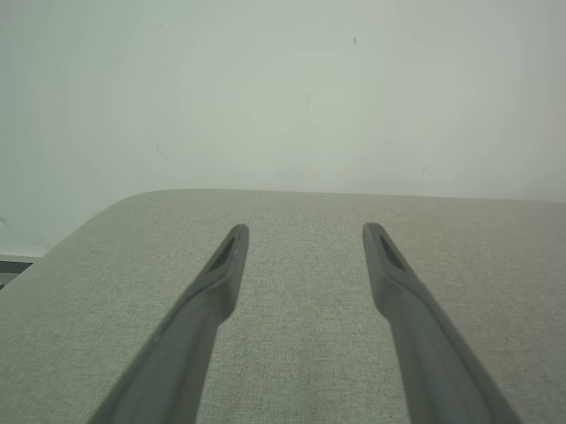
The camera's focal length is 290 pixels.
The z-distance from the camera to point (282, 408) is 182 millimeters.
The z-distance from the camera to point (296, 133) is 616 millimeters.
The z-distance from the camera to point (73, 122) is 632 millimeters.
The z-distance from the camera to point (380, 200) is 451 millimeters.
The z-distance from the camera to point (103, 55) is 575 millimeters.
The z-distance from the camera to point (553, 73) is 531 millimeters.
